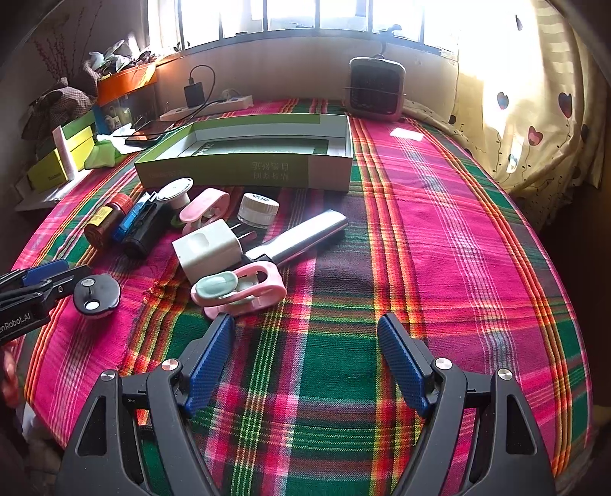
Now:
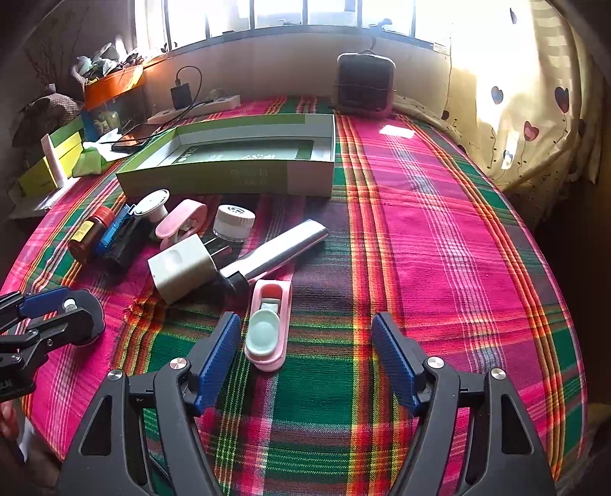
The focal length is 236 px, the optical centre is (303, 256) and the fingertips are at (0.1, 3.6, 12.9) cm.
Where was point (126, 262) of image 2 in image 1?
[147, 246]
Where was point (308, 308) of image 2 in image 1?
[332, 289]
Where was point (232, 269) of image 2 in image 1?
[258, 253]
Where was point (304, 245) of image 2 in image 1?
[326, 233]
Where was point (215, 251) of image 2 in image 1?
[240, 235]
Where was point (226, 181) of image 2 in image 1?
[247, 174]
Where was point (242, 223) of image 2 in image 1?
[268, 210]
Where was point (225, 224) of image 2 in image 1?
[251, 210]
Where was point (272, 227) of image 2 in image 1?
[294, 216]
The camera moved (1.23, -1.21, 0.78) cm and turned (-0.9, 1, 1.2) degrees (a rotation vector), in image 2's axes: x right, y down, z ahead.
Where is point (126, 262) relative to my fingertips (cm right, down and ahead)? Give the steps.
Same point in image 1: (147, 246)
Lens distortion: too large to triangulate
Depth by eye ≈ 14.6 cm
Right of the camera ≈ -13.8 cm
Down from the camera ≈ 0.5 cm
Offset = (right, down, depth) - fingertips = (-13.8, 0.5, 14.6) - (0.1, 3.6, 12.9) = (-13.9, -3.1, 1.7) cm
Is that point where the fingertips would close? no
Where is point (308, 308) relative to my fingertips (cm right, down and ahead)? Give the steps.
Same point in image 1: (332, 289)
Lens distortion: small
With the camera's turn undone = (332, 289) rotated by (0.9, -1, -1.2) degrees = (328, 285)
Parallax in y = 285 - 308 = -23 px
Pixels from centre = 285 - 256 = 29 px
Depth = (focal length × move down - pixels from centre × move ahead) / parallax = (236 × (-1.21) - 29 × 0.78) / (-23) = (-285.56 - 22.62) / (-23) = -308.18 / (-23) = 13.4 cm
Right of the camera = (x - centre x) × depth / focal length = (308 - 303) × 13.4 / 236 = 0.3 cm
Down from the camera = (y - centre y) × depth / focal length = (308 - 256) × 13.4 / 236 = 3.0 cm
Offset = (right, down, depth) - fingertips = (0.3, 3.0, 13.4) - (0.1, 3.6, 12.9) = (0.2, -0.6, 0.5) cm
Is that point where the fingertips would close? maybe
